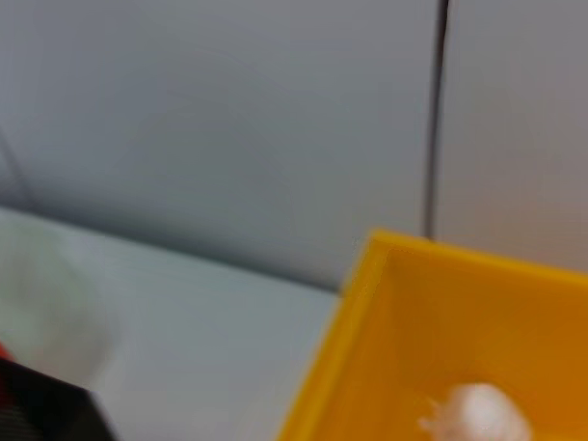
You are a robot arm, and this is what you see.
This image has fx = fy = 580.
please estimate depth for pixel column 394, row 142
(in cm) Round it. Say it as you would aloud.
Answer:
forty centimetres
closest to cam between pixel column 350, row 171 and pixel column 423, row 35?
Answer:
pixel column 423, row 35
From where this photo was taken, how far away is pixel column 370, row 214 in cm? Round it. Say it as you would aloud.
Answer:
forty-five centimetres
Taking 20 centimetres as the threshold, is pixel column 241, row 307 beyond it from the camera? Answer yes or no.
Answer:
yes
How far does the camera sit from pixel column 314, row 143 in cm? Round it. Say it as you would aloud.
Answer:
forty-three centimetres
